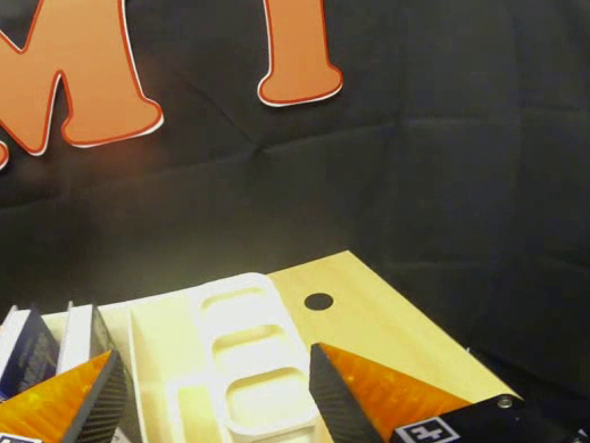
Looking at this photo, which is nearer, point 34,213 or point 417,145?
point 34,213

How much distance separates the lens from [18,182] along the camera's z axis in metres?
0.424

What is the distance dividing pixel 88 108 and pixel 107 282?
35.6 centimetres

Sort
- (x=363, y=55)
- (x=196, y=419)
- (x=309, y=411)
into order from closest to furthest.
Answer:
(x=309, y=411) → (x=196, y=419) → (x=363, y=55)

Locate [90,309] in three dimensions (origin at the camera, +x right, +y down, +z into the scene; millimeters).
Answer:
(-210, 111, 333)

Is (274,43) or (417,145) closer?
(274,43)

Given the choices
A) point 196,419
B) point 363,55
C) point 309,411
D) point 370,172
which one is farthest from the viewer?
point 370,172

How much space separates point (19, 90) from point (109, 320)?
14.88 inches

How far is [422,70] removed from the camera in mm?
667

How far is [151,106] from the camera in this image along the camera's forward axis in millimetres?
468

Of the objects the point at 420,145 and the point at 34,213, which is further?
the point at 420,145

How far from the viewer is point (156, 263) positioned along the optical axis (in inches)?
24.13

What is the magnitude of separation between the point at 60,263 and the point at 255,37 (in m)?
0.536

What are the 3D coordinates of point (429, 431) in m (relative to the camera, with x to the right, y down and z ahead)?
(0.041, 0.062, 0.078)

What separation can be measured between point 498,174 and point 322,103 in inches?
16.97

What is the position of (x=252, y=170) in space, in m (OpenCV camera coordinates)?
(-0.069, -0.097, 0.606)

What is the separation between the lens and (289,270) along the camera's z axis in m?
0.801

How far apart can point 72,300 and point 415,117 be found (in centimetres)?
79.9

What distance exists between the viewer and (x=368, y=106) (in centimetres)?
65.2

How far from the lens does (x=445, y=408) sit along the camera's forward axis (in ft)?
0.310

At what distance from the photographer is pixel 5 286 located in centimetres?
50.2

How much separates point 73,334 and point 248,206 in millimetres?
403

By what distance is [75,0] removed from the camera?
1.098ft
